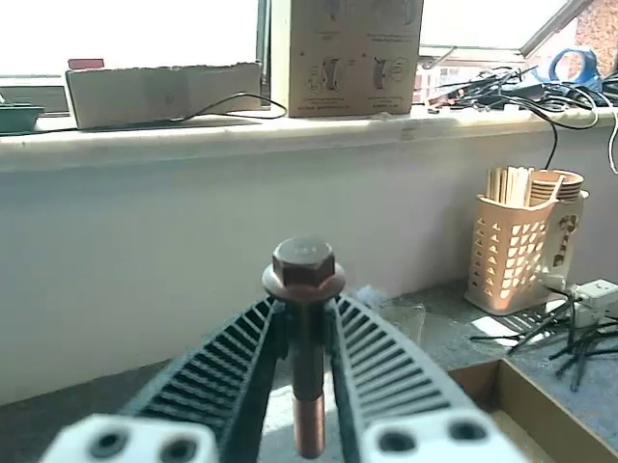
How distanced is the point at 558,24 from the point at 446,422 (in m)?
1.735

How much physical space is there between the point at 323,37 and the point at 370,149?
155mm

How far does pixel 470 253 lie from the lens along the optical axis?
2.404ft

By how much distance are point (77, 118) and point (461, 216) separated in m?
0.547

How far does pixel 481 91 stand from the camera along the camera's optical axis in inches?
29.51

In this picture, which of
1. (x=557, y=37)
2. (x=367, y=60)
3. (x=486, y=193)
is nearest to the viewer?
(x=367, y=60)

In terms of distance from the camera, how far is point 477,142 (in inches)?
26.33

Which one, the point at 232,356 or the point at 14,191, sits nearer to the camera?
the point at 232,356

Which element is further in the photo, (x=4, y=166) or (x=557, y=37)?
(x=557, y=37)

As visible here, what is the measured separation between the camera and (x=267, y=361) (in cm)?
10.7

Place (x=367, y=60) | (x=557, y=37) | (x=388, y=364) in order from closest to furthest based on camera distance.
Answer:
(x=388, y=364) → (x=367, y=60) → (x=557, y=37)

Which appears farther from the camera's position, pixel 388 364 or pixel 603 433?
pixel 603 433

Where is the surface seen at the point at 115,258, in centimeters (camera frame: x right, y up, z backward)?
(-20.5, -2.9, -46.2)

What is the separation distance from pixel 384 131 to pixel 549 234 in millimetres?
294

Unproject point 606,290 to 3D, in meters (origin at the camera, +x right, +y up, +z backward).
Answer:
(0.403, -0.081, -0.592)

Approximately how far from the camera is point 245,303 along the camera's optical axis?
548 mm

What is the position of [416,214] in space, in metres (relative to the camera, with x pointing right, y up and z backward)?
(0.160, 0.024, -0.651)

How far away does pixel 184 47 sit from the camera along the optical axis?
2.852ft

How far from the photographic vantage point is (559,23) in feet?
4.699

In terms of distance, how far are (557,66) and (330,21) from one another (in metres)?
0.622

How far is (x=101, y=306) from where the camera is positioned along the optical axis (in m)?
0.467

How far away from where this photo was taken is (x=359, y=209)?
0.598 m

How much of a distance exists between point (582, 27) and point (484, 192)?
3.994 ft
